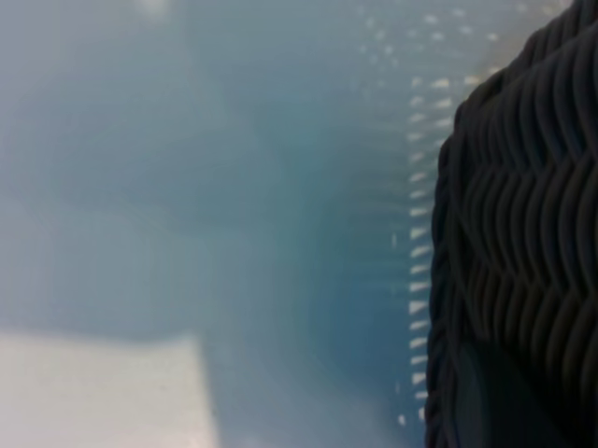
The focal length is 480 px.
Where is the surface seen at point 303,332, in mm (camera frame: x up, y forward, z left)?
(-33, 133, 0)

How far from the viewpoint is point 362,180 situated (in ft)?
0.45

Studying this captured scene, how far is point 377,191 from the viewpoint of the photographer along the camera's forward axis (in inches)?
5.43

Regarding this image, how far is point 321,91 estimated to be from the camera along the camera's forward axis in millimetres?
133

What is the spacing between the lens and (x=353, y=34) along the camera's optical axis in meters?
0.14

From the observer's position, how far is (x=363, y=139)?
0.14 metres

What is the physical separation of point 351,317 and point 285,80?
0.224 feet

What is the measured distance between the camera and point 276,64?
0.423 feet

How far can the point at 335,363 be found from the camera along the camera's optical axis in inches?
5.37

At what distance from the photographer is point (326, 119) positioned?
133 mm

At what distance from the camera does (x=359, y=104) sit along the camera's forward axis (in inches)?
5.34

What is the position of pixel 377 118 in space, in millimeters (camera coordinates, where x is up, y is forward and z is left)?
(26, 137, -21)

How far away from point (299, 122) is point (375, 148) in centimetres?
2.3

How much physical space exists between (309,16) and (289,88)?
0.80 inches

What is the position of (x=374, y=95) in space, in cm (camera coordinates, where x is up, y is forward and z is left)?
(3.3, 13.7, -2.0)
